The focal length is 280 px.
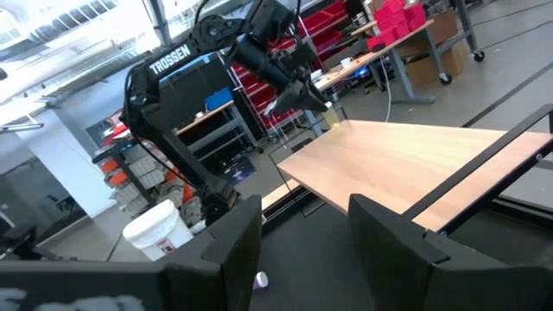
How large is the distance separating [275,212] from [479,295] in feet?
2.224

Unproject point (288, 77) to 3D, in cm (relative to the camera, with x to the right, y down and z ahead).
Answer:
(1.9, -14.9, 52.2)

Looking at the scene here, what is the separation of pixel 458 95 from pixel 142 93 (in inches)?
121.11

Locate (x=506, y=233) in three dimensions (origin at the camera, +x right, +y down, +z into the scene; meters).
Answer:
(0.308, 0.103, 0.373)

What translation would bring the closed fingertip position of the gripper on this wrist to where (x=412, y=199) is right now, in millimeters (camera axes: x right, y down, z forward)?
(135, 27, 191)

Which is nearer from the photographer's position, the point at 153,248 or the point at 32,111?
the point at 153,248

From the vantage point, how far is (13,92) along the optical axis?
3.481 m

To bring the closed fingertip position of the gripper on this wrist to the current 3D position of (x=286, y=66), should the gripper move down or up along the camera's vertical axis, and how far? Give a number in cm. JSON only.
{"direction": "up", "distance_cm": 18.7}

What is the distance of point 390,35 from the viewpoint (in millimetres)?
2754

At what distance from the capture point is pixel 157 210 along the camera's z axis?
2.309 meters

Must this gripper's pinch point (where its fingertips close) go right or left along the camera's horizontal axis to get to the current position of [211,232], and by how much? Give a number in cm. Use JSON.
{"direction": "left", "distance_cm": 2.8}

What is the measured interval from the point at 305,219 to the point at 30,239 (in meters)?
0.565

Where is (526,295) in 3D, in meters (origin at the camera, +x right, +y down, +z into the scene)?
(0.034, 0.019, 0.038)

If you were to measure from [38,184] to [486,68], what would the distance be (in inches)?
253.40

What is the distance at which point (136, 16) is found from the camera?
3.595m

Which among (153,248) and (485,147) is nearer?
(485,147)

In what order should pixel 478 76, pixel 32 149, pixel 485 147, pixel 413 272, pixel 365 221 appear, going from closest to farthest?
pixel 413 272
pixel 365 221
pixel 485 147
pixel 478 76
pixel 32 149

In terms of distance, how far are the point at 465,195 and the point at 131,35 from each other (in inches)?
174.01

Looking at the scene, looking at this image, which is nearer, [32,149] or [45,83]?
[45,83]

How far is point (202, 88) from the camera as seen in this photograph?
4153 mm

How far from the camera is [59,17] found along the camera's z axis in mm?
3021

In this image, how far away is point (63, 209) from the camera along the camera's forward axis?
4.664m

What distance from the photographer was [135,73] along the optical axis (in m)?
0.550

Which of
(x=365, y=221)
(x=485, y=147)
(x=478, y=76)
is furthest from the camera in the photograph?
(x=478, y=76)

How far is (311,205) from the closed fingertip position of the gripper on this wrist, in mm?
589

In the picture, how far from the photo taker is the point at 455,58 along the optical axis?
316.2 cm

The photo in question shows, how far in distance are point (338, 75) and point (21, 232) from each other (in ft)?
8.412
